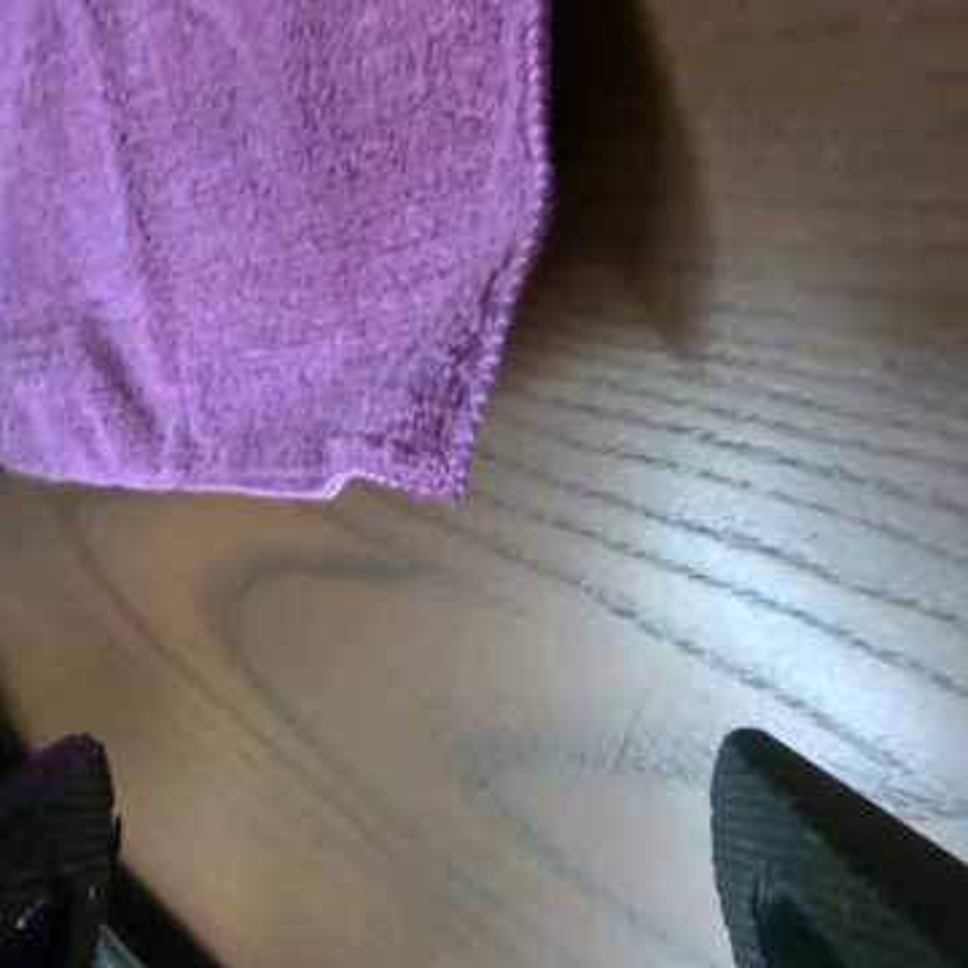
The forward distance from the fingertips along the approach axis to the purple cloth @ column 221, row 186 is 14.3 cm.
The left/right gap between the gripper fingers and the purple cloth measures 4.3 cm left.
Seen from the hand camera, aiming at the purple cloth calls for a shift up.
